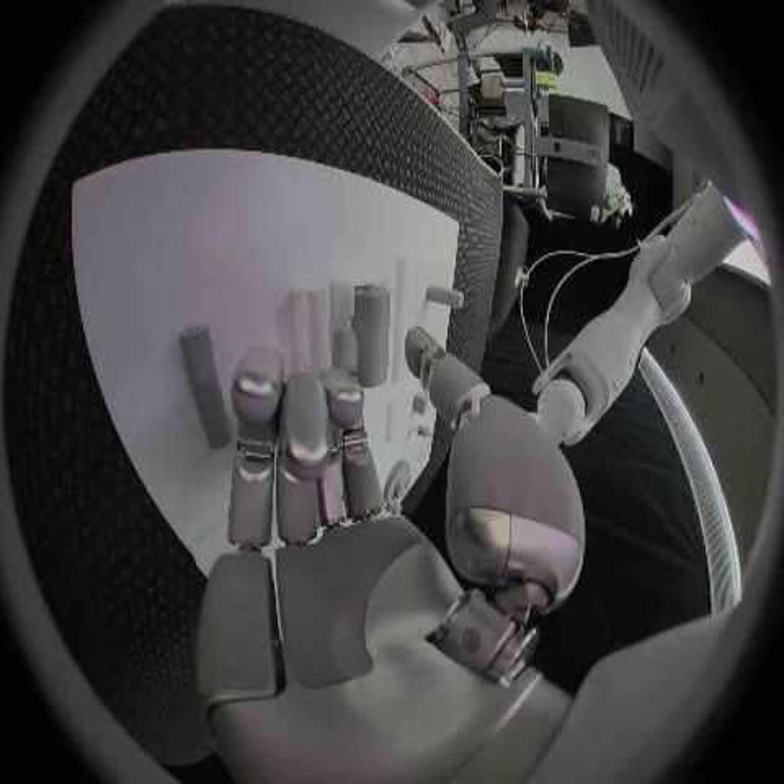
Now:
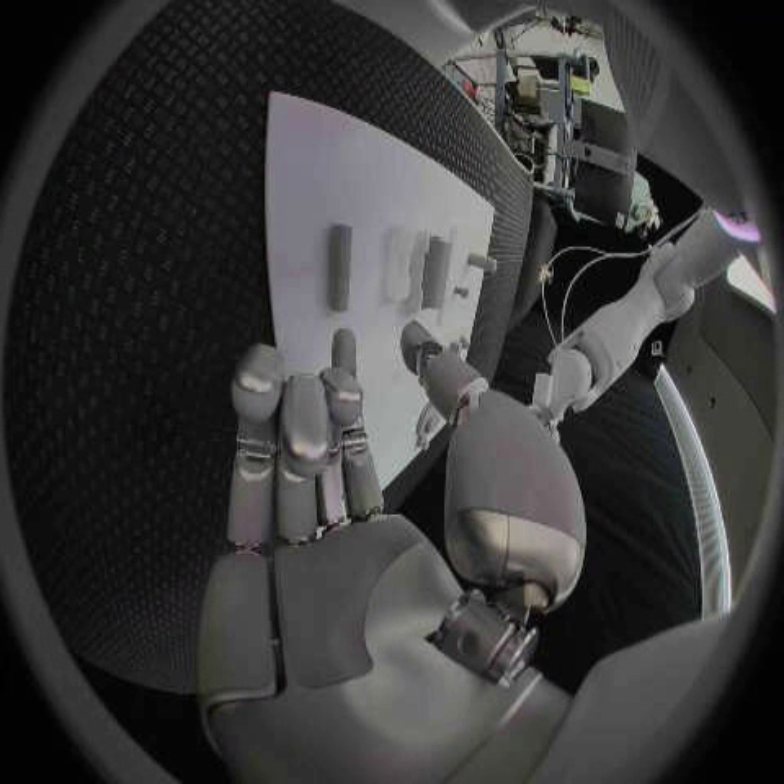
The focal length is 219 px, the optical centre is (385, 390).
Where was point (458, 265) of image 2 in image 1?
[415, 304]
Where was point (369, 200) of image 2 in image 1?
[253, 264]
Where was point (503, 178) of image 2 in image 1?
[473, 189]
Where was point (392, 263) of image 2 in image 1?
[309, 340]
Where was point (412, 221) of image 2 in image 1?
[335, 270]
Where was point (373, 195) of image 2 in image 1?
[258, 254]
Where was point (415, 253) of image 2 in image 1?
[346, 314]
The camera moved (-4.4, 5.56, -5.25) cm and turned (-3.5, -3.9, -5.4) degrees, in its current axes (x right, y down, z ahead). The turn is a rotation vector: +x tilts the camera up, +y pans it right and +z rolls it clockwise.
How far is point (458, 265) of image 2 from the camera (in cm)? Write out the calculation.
In image 1: (415, 304)
Lens distortion: too large to triangulate
Depth ≈ 27.6 cm
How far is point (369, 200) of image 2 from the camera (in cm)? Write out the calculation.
In image 1: (253, 264)
Lens distortion: too large to triangulate
Depth ≈ 14.7 cm
